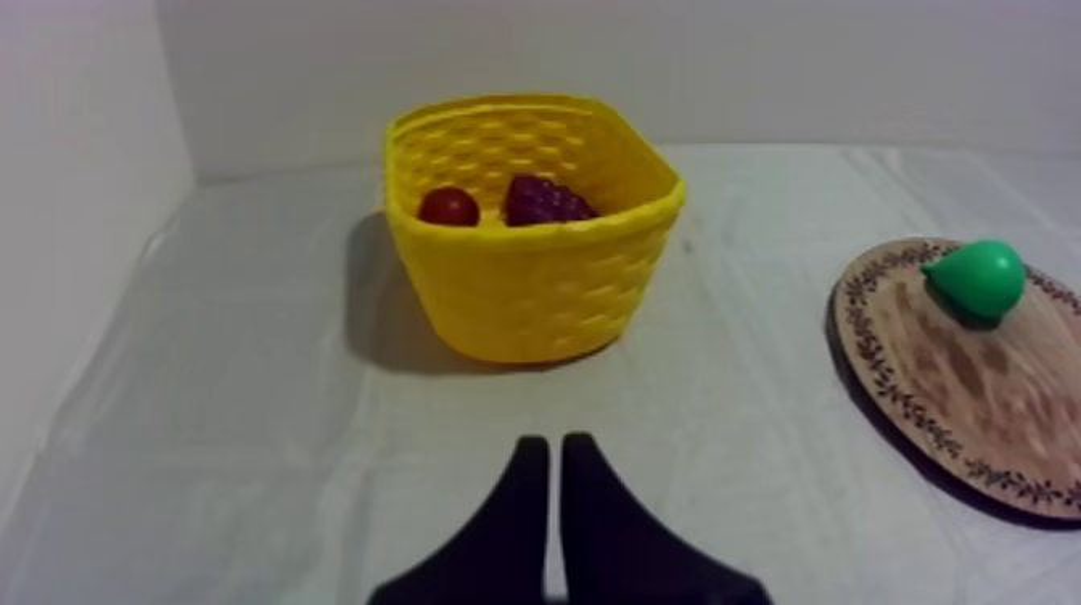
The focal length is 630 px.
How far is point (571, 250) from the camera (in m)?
0.338
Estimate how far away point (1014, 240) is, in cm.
49.9
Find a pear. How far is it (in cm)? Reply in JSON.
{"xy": [977, 277], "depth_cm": 39.9}
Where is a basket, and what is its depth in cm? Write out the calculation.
Location: (530, 275)
Opposite edges: (390, 230), (669, 230)
Apparent size = 669 - 390 = 279 px
Actual size: about 16.5 cm
Distance = focal length * actual size / apparent size = 630 * 16.5 / 279 = 37.3 cm
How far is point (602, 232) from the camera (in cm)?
33.5
